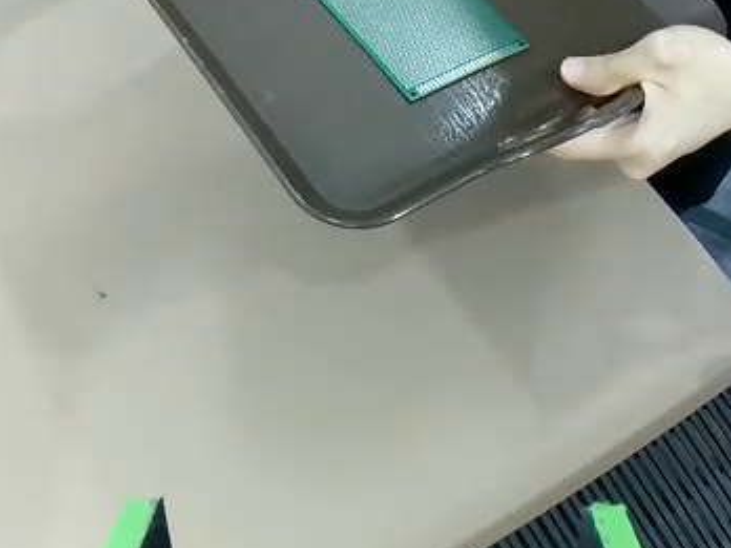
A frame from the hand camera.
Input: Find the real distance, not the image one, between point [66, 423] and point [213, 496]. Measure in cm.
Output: 12.1 centimeters.
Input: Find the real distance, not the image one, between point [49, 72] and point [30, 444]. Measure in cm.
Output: 34.4 centimeters.
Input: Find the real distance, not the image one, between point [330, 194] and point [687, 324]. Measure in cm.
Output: 30.9 centimeters.
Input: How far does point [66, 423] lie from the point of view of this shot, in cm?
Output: 50.1 centimeters.
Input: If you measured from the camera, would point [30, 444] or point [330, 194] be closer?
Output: Point [330, 194].
